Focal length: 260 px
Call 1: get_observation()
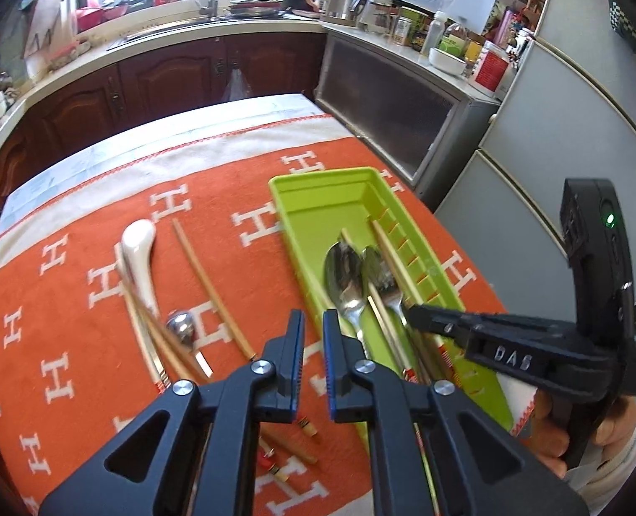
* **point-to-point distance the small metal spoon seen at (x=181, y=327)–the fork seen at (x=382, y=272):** 184 millimetres
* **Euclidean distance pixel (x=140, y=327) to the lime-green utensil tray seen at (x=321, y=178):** 224 millimetres
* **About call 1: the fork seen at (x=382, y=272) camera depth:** 233 millimetres
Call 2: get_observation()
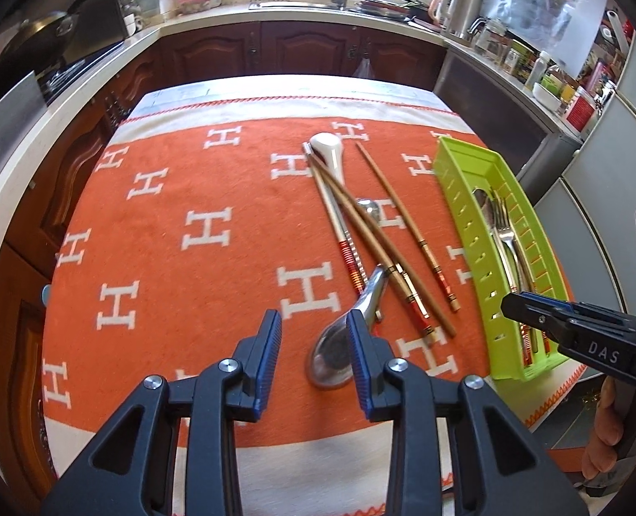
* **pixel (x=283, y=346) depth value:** 187 millimetres
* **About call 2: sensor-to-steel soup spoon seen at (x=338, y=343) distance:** 173 millimetres
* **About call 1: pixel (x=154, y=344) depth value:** 173 millimetres
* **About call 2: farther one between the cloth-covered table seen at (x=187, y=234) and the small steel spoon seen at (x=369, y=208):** the small steel spoon
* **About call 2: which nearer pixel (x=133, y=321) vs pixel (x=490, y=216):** pixel (x=133, y=321)
